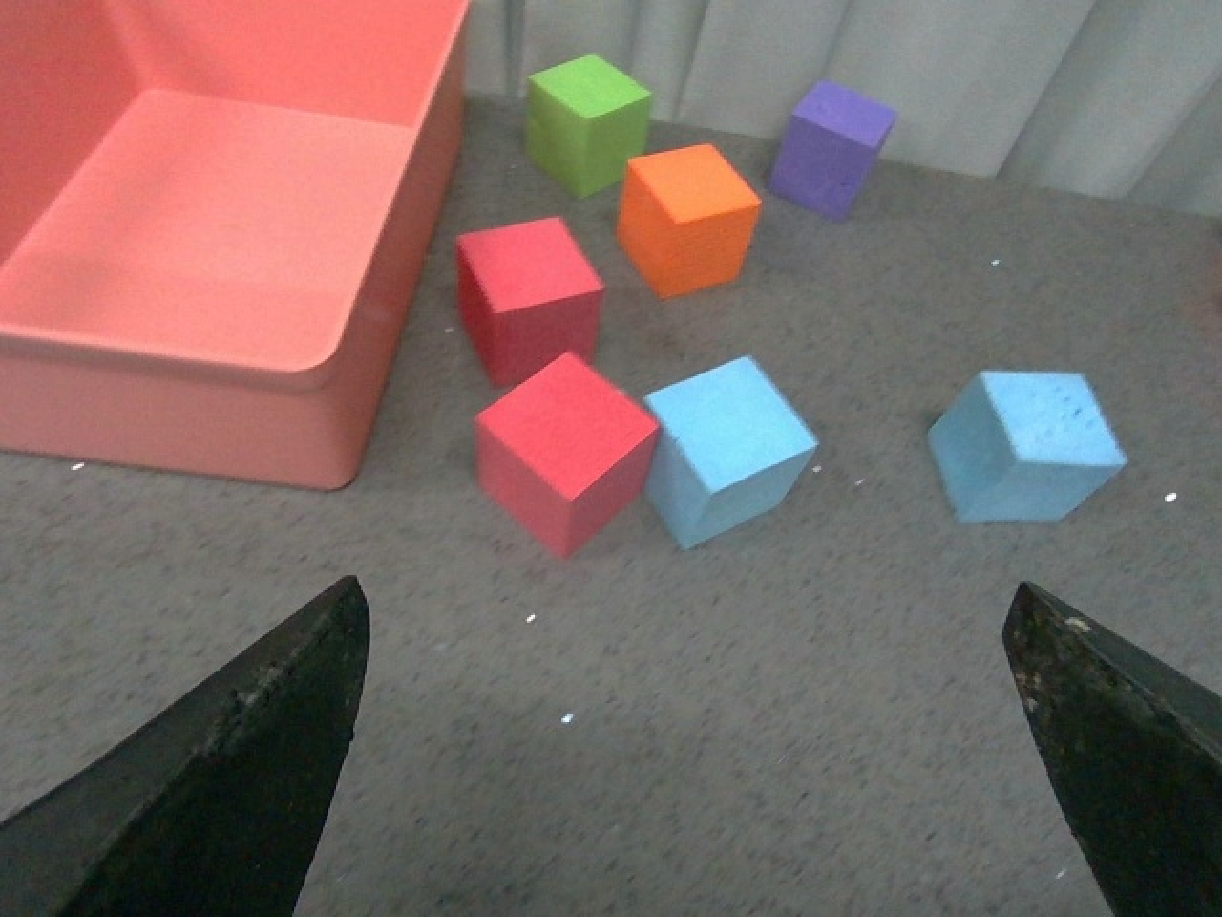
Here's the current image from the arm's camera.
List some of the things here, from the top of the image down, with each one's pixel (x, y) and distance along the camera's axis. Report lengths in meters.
gray curtain: [1100, 98], 0.569 m
green cube: [587, 117], 0.488 m
purple cube: [833, 140], 0.518 m
orange cube: [688, 218], 0.435 m
red plastic bin: [218, 218], 0.474 m
red cube: [529, 295], 0.383 m
light blue cube: [1012, 446], 0.367 m
light blue cube: [730, 447], 0.347 m
red cube: [566, 449], 0.333 m

